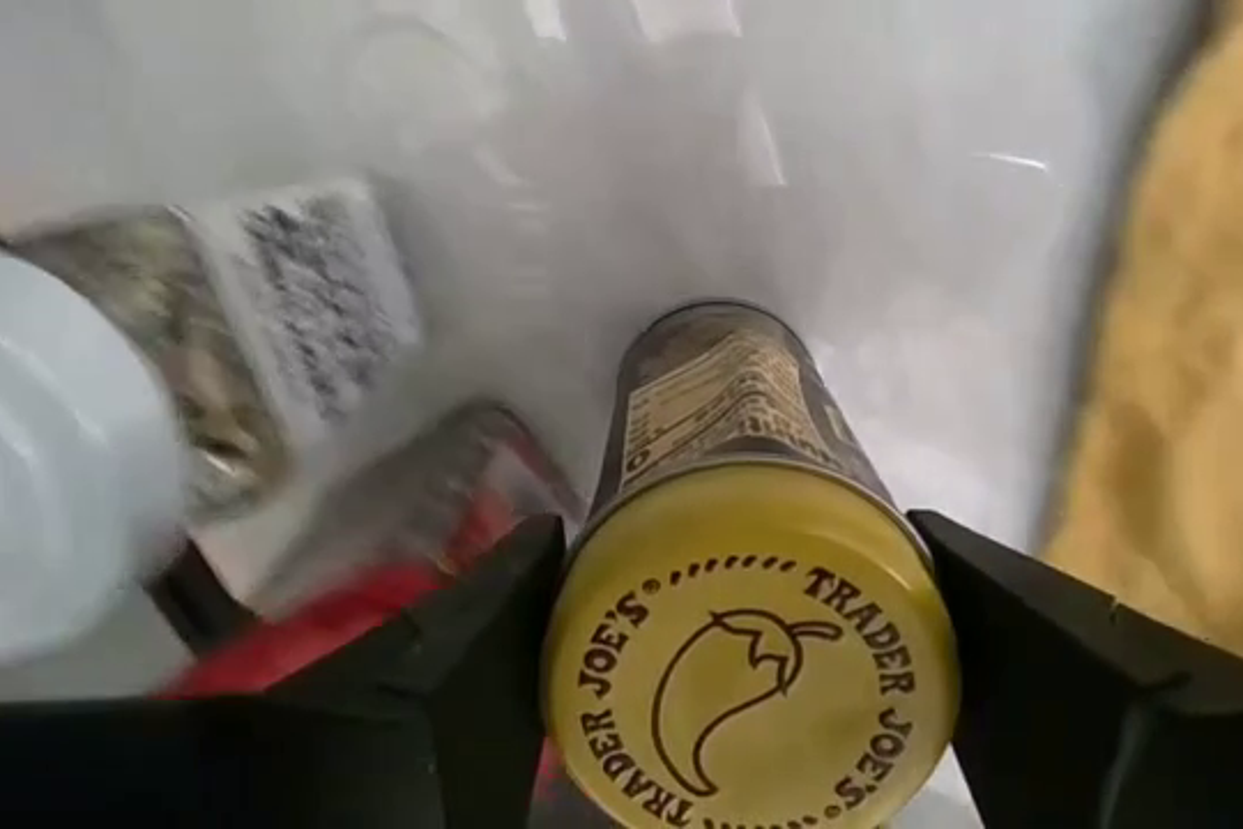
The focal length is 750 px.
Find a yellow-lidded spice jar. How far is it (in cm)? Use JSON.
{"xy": [753, 678], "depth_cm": 8.3}
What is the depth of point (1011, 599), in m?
0.077
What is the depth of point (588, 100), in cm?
16.3
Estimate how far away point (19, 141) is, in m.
0.165
